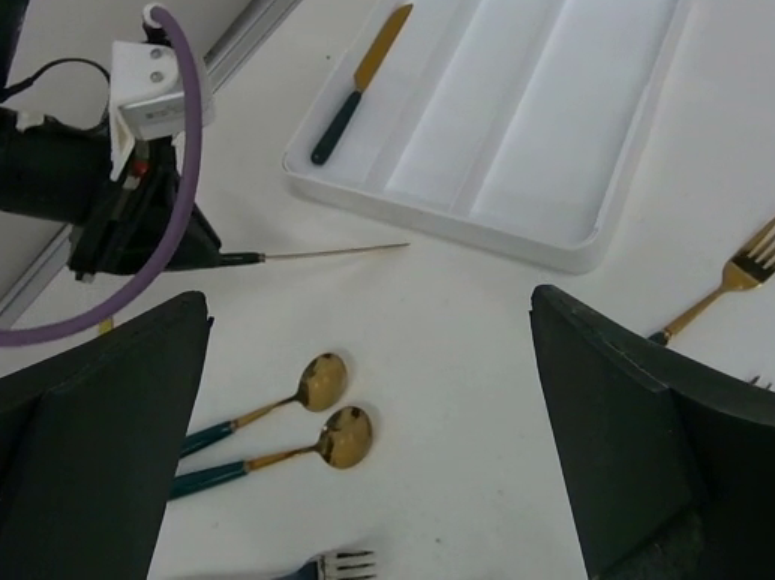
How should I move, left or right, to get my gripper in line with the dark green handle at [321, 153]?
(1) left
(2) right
1
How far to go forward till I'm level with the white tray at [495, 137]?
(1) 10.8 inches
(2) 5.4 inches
1
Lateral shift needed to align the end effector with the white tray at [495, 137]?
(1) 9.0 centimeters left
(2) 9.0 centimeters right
2
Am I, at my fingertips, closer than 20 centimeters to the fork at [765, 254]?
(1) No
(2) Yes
1
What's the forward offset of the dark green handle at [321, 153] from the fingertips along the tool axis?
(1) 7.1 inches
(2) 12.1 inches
2
